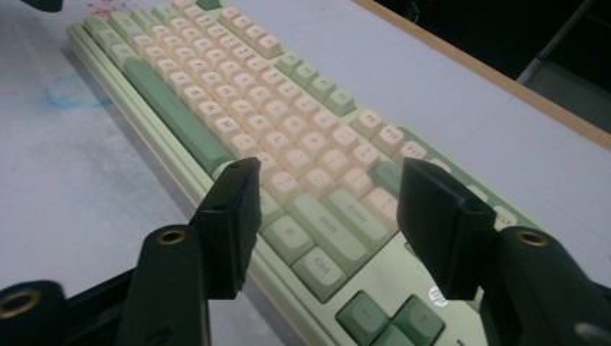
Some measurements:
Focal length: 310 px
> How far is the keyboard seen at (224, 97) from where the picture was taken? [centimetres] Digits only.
21.7
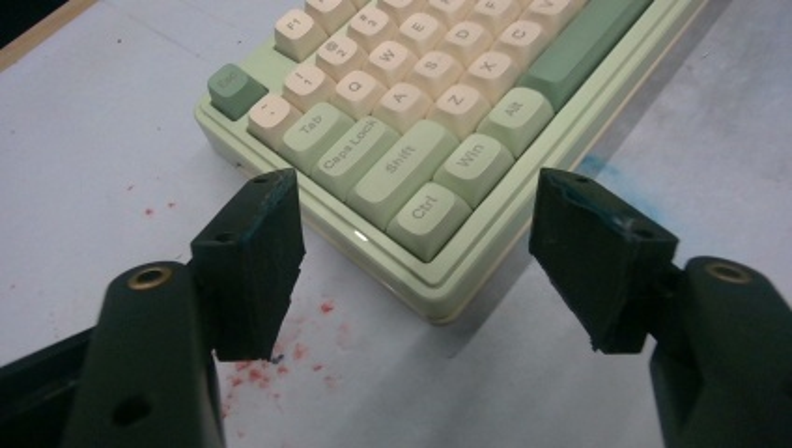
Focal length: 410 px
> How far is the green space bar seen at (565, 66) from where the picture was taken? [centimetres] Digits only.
14.0
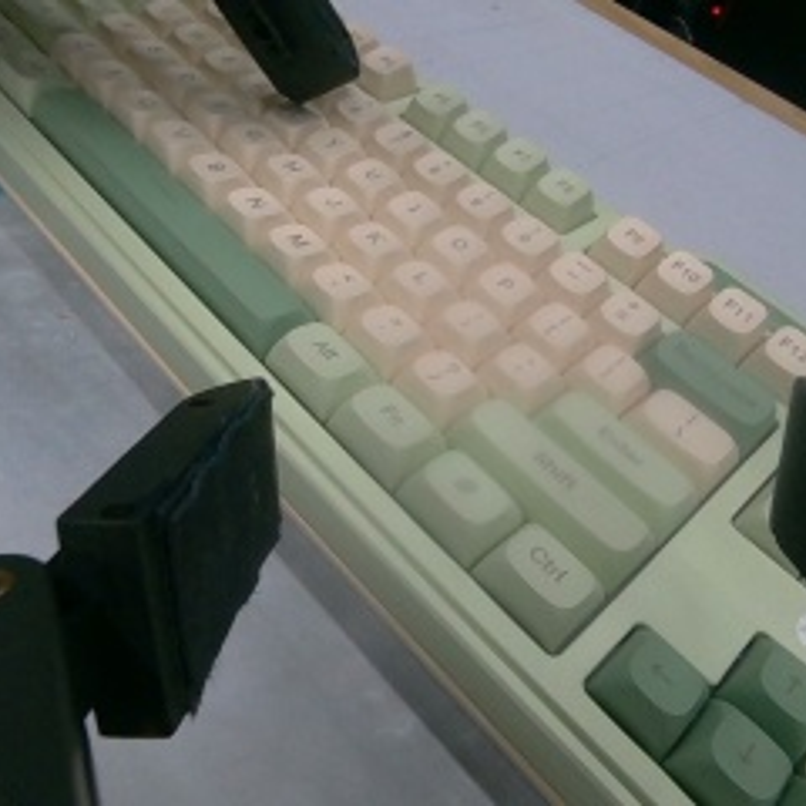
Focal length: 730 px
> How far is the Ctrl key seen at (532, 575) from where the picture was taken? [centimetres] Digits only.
14.4
